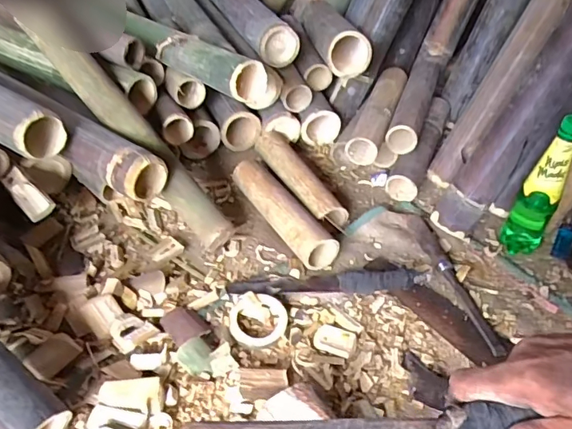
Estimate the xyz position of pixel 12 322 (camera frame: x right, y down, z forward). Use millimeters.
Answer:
(-323, 127, 583)

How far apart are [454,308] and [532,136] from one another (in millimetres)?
261

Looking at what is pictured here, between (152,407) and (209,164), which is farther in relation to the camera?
(209,164)

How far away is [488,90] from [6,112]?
68.1cm

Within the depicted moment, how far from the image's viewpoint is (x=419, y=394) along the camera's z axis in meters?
0.565

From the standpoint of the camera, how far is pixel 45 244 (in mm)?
719

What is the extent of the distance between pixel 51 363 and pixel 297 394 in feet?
0.939

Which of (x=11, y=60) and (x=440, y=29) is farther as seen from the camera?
(x=440, y=29)

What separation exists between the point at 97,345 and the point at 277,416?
0.807 feet

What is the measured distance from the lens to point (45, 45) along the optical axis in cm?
71.2

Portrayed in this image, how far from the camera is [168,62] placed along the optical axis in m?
0.804

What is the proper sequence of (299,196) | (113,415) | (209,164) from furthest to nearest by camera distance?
(209,164) > (299,196) > (113,415)

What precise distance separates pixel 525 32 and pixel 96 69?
0.623 metres

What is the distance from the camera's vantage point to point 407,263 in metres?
0.718

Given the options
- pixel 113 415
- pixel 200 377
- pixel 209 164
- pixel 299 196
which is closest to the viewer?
pixel 113 415

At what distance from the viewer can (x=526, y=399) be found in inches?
12.31

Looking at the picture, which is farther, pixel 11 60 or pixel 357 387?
pixel 11 60

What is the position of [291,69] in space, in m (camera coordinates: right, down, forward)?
(0.011, -0.268, 0.911)

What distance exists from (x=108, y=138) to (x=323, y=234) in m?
0.317

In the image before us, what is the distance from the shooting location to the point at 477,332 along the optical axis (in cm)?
63.0

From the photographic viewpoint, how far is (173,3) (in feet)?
3.633

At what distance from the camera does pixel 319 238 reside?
67.5cm

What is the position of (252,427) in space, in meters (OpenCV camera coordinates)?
(-0.021, 0.137, 0.318)
